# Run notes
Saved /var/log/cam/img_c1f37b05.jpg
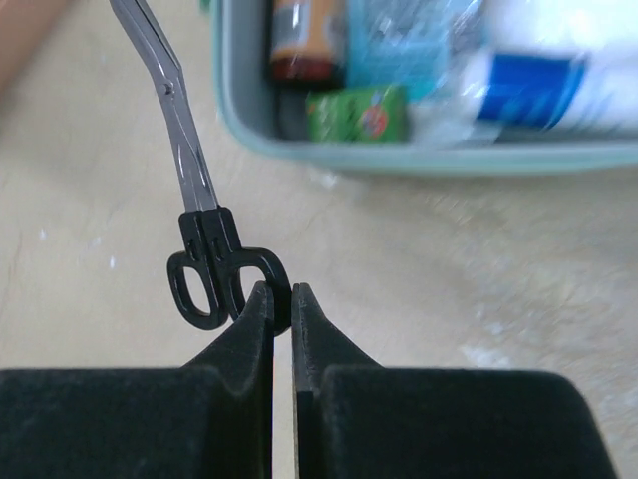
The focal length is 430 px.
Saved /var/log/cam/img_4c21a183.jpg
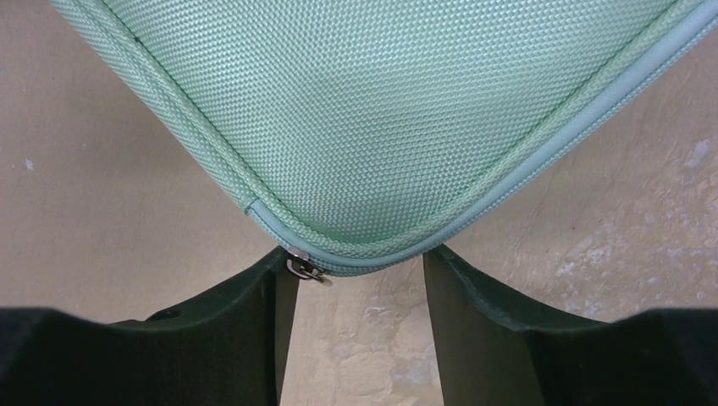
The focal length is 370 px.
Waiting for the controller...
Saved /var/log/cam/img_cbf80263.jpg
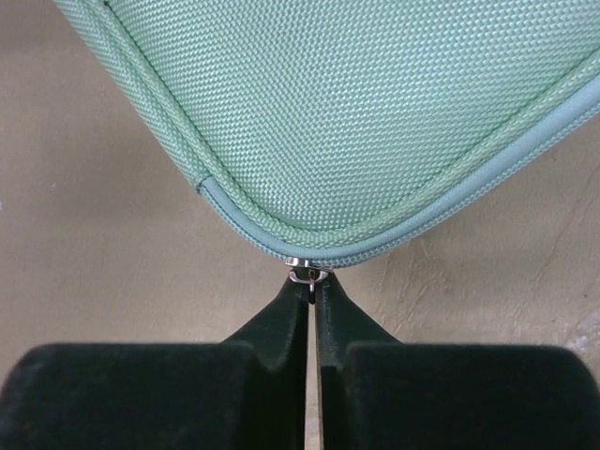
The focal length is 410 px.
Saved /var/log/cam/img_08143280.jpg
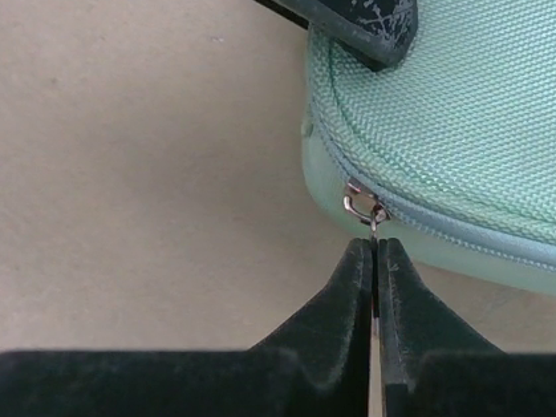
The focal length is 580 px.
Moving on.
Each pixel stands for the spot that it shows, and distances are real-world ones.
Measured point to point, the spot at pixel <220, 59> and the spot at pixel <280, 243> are 7.6 cm apart.
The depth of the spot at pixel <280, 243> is 22.1 cm.
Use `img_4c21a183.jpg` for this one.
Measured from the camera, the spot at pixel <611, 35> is 9.4 cm away.
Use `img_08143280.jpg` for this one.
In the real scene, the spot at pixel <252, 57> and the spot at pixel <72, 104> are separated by 6.8 cm, point to point.
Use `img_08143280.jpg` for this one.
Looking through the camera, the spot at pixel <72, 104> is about 22.8 cm away.
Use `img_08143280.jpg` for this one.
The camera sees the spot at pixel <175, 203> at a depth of 22.3 cm.
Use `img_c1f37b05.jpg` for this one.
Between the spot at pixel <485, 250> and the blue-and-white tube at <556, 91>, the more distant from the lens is the spot at pixel <485, 250>.
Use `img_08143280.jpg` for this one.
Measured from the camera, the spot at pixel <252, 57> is 23.1 cm away.
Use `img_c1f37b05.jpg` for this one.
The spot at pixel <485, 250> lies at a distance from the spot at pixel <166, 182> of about 22.3 cm.
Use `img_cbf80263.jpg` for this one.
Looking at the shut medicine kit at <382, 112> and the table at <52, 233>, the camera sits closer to the shut medicine kit.
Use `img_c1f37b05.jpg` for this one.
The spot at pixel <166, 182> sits 31.2 cm from the camera.
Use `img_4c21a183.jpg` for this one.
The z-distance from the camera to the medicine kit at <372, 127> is 10.6 cm.
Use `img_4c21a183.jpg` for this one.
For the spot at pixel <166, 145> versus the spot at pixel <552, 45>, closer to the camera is the spot at pixel <552, 45>.
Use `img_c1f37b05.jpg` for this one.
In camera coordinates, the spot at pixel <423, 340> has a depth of 28.2 cm.
